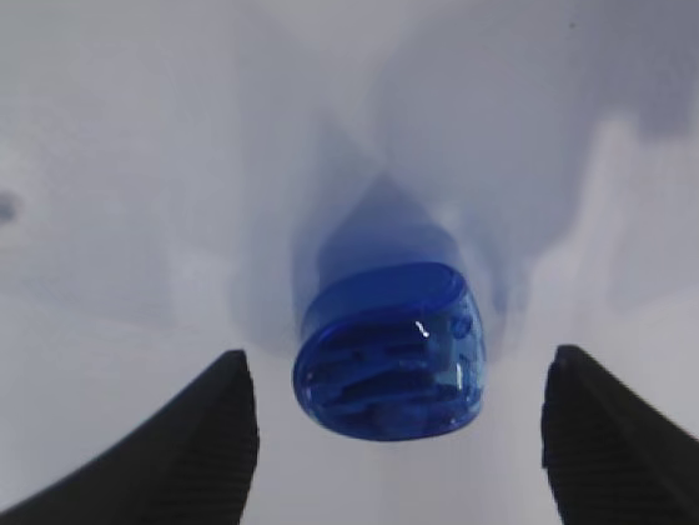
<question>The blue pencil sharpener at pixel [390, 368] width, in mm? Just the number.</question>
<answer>40</answer>
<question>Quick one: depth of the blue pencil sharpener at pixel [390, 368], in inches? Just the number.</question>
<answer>5.1</answer>
